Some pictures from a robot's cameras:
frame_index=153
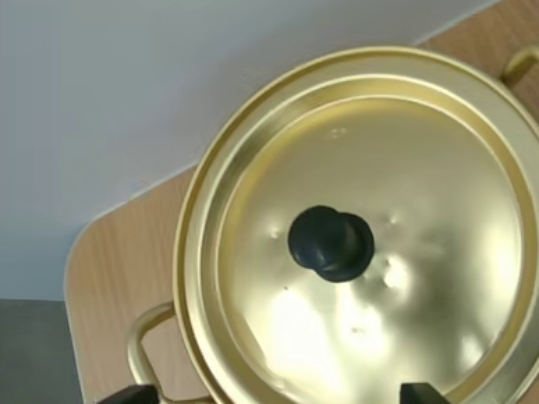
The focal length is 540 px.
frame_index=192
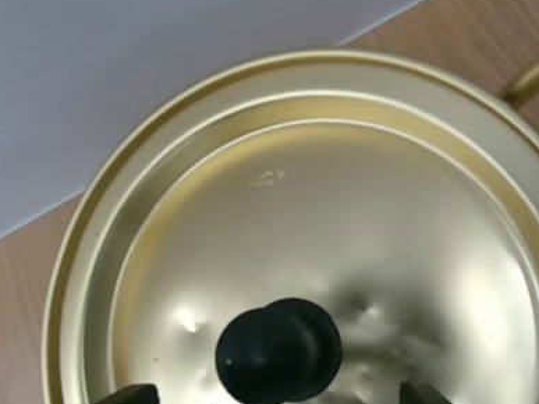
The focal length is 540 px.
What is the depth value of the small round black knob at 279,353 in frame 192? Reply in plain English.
The distance between the lens and the small round black knob at 279,353 in frame 192 is 12.9cm.

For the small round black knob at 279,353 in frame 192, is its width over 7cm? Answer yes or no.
No.

